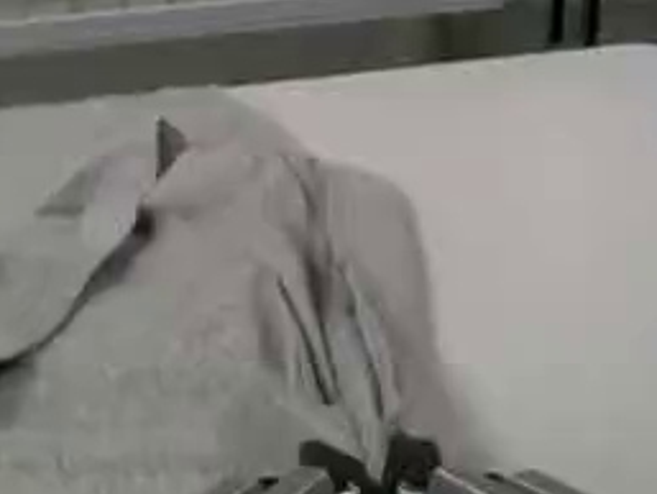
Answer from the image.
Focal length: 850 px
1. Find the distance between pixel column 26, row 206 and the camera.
382 mm
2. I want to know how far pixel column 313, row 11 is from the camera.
1037 mm
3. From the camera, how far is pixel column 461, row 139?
427 mm
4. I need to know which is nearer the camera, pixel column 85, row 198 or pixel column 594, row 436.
pixel column 594, row 436
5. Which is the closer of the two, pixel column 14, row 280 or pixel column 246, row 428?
pixel column 246, row 428
